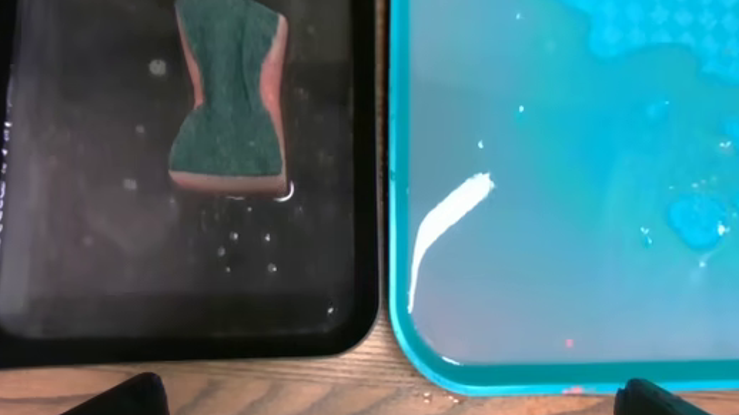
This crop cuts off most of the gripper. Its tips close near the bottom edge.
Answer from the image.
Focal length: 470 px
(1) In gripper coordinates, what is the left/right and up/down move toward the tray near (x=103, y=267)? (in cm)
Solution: Left 13.9 cm and down 3.9 cm
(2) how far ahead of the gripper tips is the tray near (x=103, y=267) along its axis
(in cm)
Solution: Around 12.2 cm
